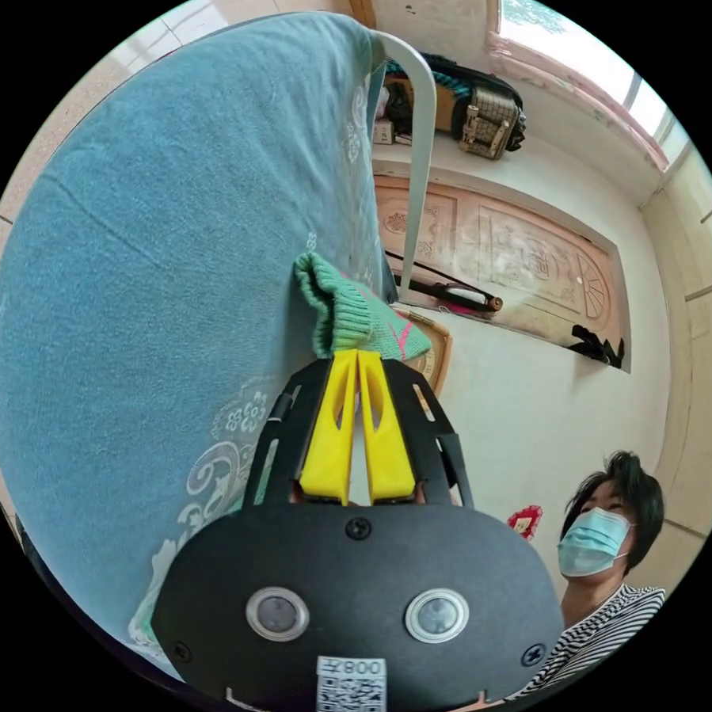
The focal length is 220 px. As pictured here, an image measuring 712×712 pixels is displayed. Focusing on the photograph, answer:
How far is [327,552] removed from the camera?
0.041 m

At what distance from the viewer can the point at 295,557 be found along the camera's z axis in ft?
0.128

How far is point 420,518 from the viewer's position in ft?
0.155

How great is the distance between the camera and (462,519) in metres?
0.045

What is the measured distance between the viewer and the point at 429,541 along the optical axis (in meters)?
0.042

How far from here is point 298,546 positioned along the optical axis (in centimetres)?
4.2

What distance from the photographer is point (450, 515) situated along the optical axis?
0.047 metres

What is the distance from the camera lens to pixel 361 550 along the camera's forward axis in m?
0.041
